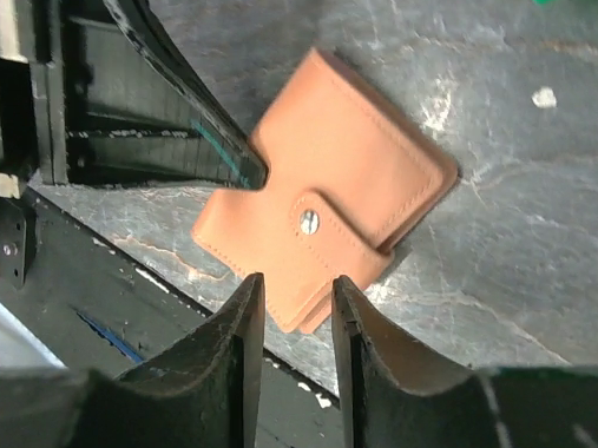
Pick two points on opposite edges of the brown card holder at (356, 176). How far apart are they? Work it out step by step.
True size ~ 7.3 cm
Opposite edges: (258, 152), (391, 258)
Size in pixels = sqrt((391 - 258)**2 + (258 - 152)**2) = 170 px
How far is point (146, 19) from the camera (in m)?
0.166
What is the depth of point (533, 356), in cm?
16.7
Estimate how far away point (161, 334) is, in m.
0.286
